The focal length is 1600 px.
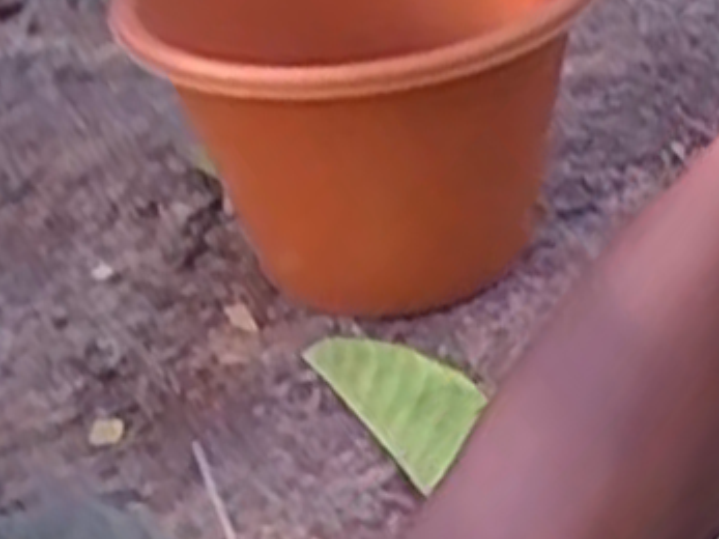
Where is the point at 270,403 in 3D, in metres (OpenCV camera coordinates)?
(-0.046, 0.069, 0.827)

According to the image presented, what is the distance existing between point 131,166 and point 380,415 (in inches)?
13.10

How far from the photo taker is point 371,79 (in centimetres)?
74.1

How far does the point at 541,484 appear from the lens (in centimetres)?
45.4

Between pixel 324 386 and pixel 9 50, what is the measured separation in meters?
0.505

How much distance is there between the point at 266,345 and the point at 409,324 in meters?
0.079

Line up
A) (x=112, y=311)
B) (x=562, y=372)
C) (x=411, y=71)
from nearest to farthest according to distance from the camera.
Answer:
(x=562, y=372) < (x=411, y=71) < (x=112, y=311)

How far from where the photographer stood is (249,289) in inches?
35.88

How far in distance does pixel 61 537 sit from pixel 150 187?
0.311m

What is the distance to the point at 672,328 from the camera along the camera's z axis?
1.486 ft

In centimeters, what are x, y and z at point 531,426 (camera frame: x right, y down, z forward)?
(5.0, 4.6, 46.5)

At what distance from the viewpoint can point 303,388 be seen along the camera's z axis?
83.7 cm

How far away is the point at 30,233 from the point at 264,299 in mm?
188

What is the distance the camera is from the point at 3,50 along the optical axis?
1217 millimetres

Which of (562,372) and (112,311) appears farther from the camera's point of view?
(112,311)

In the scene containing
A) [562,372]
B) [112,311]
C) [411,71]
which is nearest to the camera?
[562,372]

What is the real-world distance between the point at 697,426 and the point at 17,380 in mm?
508

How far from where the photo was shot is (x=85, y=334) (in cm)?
90.9

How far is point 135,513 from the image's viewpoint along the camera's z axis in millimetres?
770

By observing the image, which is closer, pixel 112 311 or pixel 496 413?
pixel 496 413

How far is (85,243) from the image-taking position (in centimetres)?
98.1

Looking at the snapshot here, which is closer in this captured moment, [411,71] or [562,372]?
[562,372]

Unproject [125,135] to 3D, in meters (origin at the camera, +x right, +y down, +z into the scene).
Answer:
(-0.155, -0.089, 1.077)
